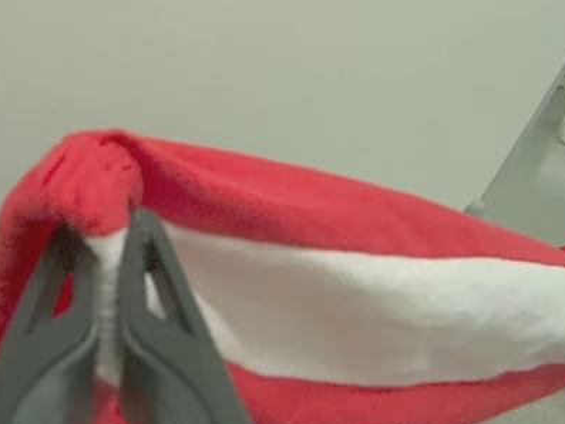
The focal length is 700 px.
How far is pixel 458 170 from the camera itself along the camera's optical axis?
1012mm

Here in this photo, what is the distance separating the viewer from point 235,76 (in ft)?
2.16

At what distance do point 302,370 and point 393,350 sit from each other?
0.071ft

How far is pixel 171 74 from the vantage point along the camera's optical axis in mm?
608

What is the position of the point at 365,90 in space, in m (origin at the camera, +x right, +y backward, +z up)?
(0.084, -0.790, 0.131)

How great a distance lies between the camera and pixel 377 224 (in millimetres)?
164

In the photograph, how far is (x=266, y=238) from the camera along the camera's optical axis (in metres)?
0.14

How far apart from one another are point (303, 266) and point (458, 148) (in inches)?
34.00

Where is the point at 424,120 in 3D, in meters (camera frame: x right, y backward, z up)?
(0.161, -0.895, 0.109)

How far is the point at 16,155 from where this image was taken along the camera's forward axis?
1.800 feet

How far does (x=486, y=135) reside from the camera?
1000 millimetres

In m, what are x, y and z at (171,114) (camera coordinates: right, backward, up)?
(-0.099, -0.633, 0.089)

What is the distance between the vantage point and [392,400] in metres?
0.17

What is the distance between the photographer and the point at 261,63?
0.67 meters
